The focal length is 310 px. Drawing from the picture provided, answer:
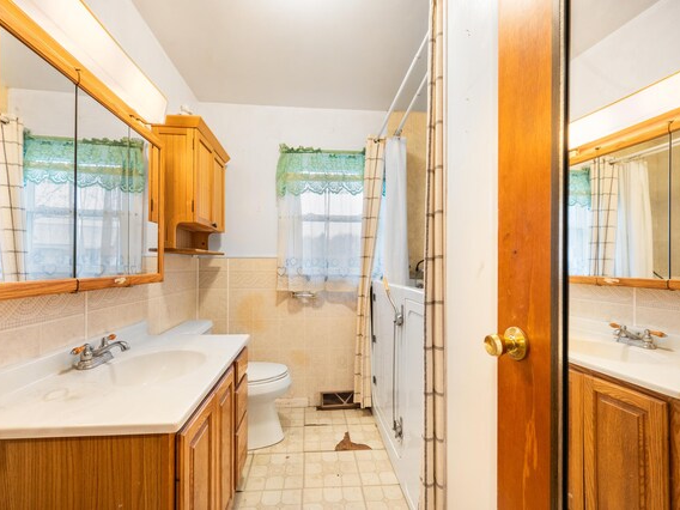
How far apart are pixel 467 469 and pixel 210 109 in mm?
2831

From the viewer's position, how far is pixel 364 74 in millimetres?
2193

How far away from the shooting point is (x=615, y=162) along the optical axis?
1.43ft

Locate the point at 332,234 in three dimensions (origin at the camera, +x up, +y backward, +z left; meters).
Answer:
(0.17, -2.54, 0.07)

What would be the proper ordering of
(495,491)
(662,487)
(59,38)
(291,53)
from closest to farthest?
(662,487) → (495,491) → (59,38) → (291,53)

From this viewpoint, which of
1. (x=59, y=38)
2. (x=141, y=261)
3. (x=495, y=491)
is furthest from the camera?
(x=141, y=261)

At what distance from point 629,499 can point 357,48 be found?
2220 millimetres

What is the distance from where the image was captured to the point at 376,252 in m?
2.45

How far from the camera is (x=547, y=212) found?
0.55 meters

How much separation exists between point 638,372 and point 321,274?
2.19 m

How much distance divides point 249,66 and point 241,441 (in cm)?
229

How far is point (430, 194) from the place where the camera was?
0.99m

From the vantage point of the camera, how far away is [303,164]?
2492mm

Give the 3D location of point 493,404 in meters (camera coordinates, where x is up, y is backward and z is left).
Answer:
(-0.35, -0.73, -0.36)

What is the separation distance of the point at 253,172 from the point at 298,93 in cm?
72

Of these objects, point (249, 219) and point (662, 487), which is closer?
point (662, 487)

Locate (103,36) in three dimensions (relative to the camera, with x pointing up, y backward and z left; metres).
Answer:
(0.97, -1.36, 1.05)

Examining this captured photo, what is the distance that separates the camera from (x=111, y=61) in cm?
142

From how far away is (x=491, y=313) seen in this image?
0.74 meters

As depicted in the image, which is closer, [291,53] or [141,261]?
[141,261]

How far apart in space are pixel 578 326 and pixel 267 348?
2.37 m

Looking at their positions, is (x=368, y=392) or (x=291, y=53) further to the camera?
(x=368, y=392)

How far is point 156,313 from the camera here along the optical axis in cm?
178
